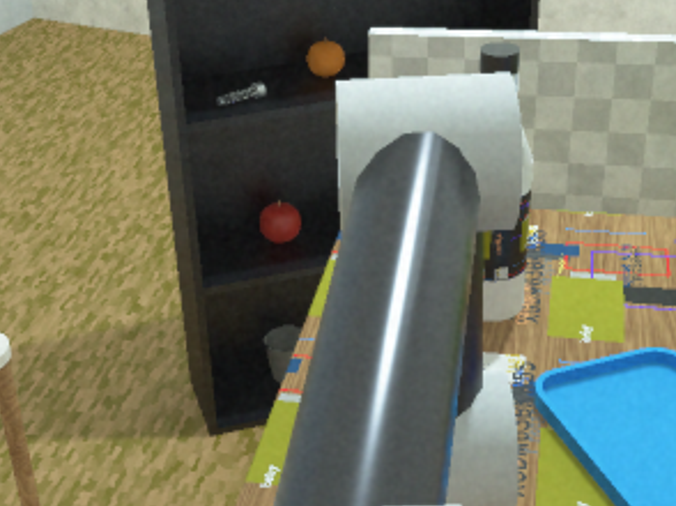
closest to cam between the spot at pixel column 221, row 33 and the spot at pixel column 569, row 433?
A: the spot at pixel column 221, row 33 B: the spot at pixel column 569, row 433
B
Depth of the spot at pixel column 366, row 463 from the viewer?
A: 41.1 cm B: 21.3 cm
A
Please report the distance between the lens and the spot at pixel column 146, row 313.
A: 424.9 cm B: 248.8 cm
B
